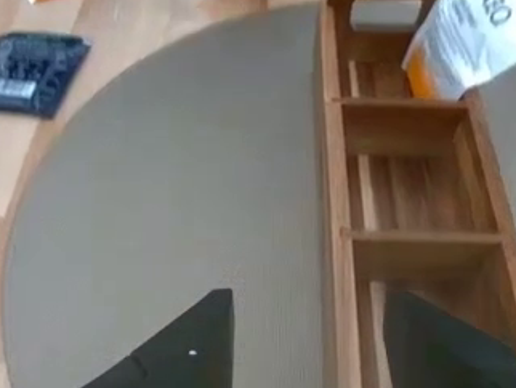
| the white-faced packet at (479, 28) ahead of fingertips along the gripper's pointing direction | 7.2 in |
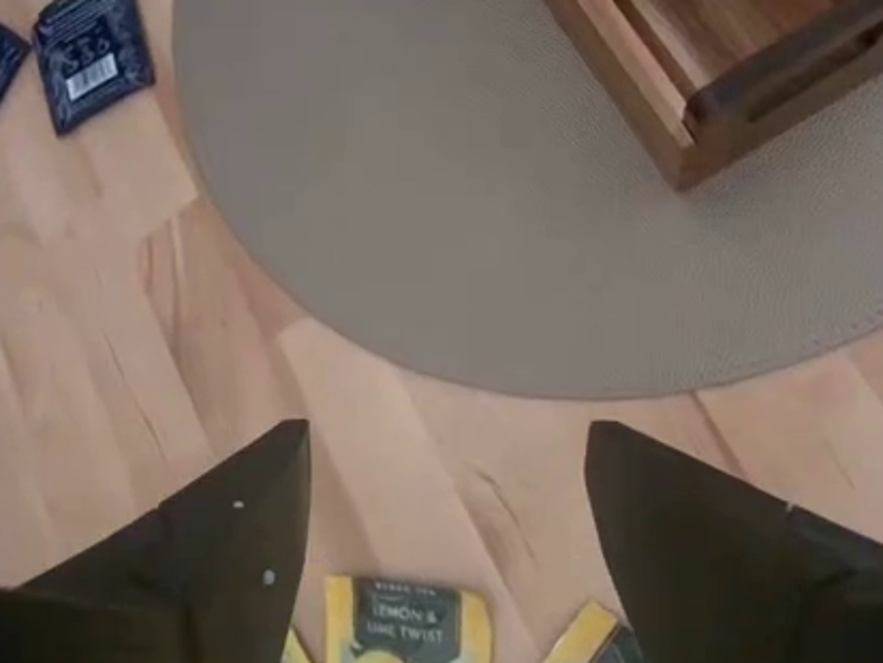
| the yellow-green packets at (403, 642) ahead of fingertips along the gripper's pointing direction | 4.3 in |
